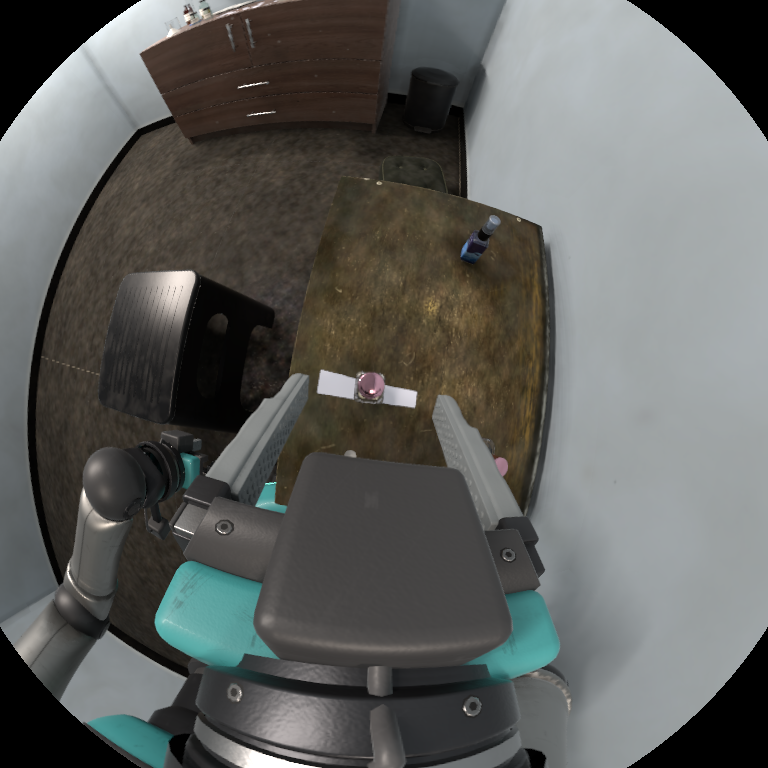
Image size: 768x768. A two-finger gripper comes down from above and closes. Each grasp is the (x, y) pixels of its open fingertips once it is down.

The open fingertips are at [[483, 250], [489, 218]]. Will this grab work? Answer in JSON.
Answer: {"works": true}

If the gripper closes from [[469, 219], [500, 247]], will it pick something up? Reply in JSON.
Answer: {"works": true}

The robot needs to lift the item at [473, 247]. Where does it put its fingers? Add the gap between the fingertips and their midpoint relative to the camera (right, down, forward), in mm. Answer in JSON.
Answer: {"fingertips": [[473, 224], [496, 241]], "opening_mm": 37, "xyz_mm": [132, -196, 303]}

